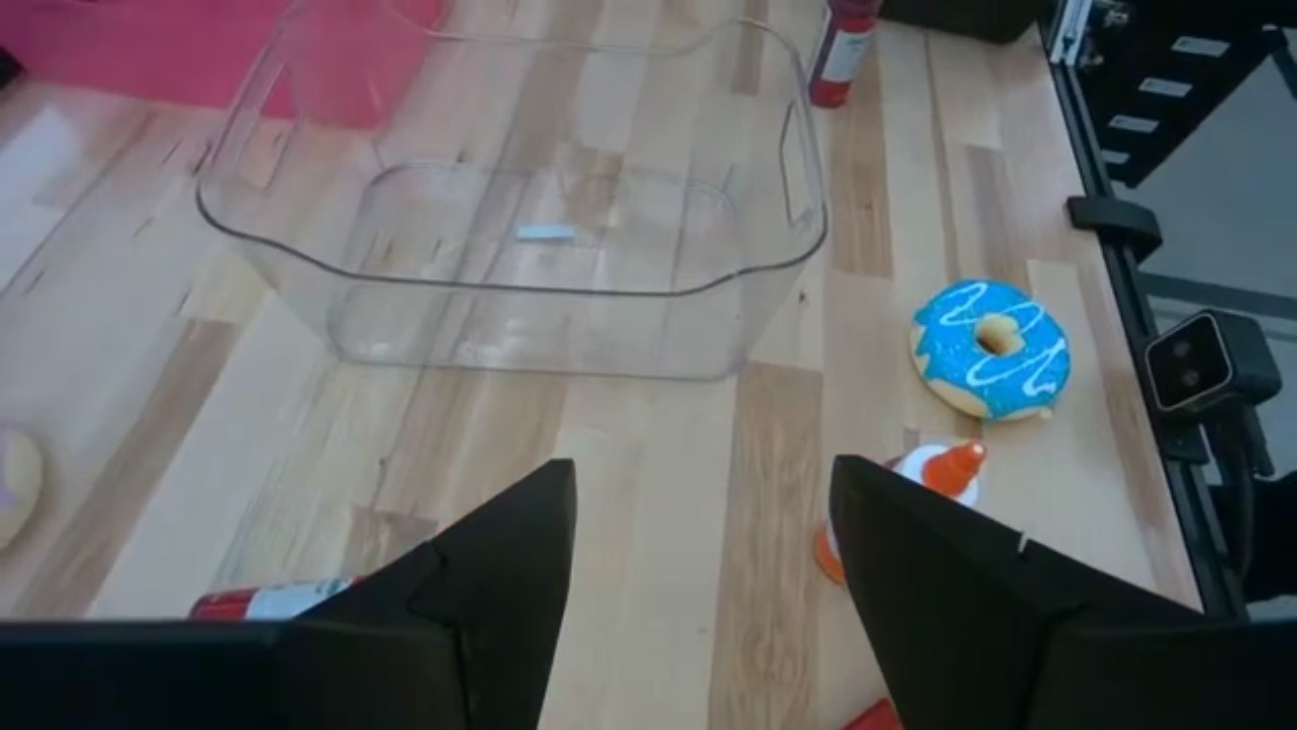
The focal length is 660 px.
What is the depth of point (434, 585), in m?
0.06
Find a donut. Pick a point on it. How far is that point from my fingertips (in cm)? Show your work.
Where the fingertips would meet: pixel (713, 486), depth ≈ 11.0 cm
Donut: pixel (987, 341), depth ≈ 36.1 cm
Ahead = object depth - fingertip depth = 36.1 - 11.0 = 25.1 cm
Right of the fingertips ≈ 17.5 cm
Down from the fingertips ≈ -3.6 cm
Straight-line distance = √(ahead² + right² + down²) = √(25.1² + 17.5² + (-3.6)²) = 30.8 cm
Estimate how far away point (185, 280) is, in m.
0.36
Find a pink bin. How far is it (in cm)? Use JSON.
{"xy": [150, 49], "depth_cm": 39.2}
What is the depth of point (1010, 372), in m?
0.34
